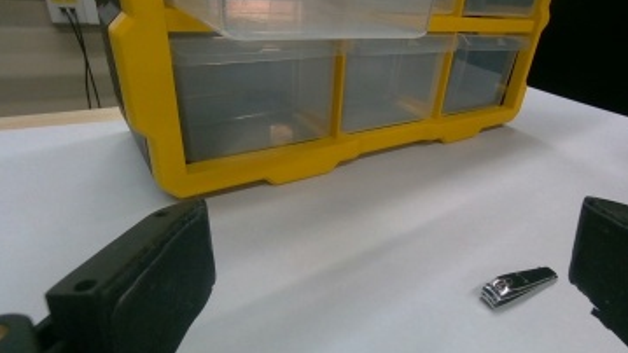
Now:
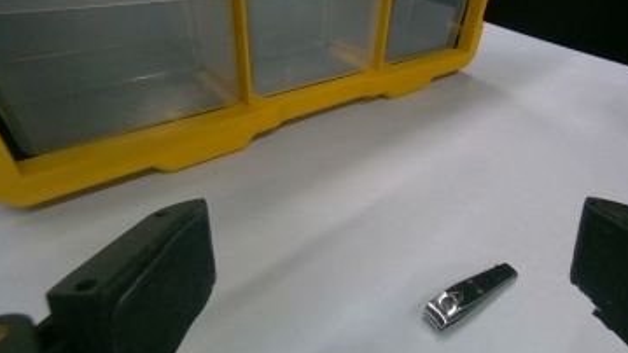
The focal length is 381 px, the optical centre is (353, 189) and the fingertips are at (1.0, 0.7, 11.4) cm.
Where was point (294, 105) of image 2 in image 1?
[369, 142]
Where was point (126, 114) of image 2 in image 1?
[248, 138]
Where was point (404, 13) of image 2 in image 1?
[457, 76]
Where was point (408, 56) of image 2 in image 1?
[461, 110]
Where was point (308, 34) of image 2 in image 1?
[378, 89]
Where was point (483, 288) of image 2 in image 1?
[529, 279]
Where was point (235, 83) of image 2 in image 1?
[328, 121]
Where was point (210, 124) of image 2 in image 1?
[308, 151]
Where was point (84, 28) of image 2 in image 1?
[220, 78]
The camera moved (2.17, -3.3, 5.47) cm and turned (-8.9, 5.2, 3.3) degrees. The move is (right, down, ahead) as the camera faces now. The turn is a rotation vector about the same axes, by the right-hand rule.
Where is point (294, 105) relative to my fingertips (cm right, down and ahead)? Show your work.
In image 1: (369, 142)
Lens distortion: small
Without the rotation = (369, 142) rotated by (8.9, -5.2, -3.3) degrees = (330, 80)
Disparity in x = 330 − 294 = 36 px
Pixels from centre = 330 − 353 = -23 px
Depth = (focal length × move right − pixels from centre × move ahead) / disparity = (381 × 2.17 − (-23) × 5.47) / 36 = (826.77 − (-125.81)) / 36 = 952.58 / 36 = 26.5 cm
Right of the camera = (x − centre x) × depth / focal length = (294 − 353) × 26.5 / 381 = -4.1 cm
Down from the camera = (y − centre y) × depth / focal length = (105 − 189) × 26.5 / 381 = -5.8 cm
From the fingertips = (right, down, depth) − fingertips = (-4.1, -5.8, 26.5) − (1.0, 0.7, 11.4) = (-5.1, -6.5, 15.1) cm
Between the fingers? no
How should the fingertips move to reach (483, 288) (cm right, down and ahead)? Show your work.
In image 1: (529, 279)
Lens distortion: small
Without the rotation = (529, 279) rotated by (8.9, -5.2, -3.3) degrees = (488, 207)
Disparity in y = 207 − 288 = -81 px
Pixels from centre = 207 − 189 = 18 px
Depth = (focal length × move down − pixels from centre × move ahead) / disparity = (381 × (-3.3) − 18 × 5.47) / (-81) = (-1257.3 − 98.46) / (-81) = -1355.76 / (-81) = 16.7 cm
Right of the camera = (x − centre x) × depth / focal length = (483 − 353) × 16.7 / 381 = 5.7 cm
Down from the camera = (y − centre y) × depth / focal length = (288 − 189) × 16.7 / 381 = 4.3 cm
From the fingertips = (right, down, depth) − fingertips = (5.7, 4.3, 16.7) − (1.0, 0.7, 11.4) = (4.7, 3.6, 5.3) cm
Between the fingers? no
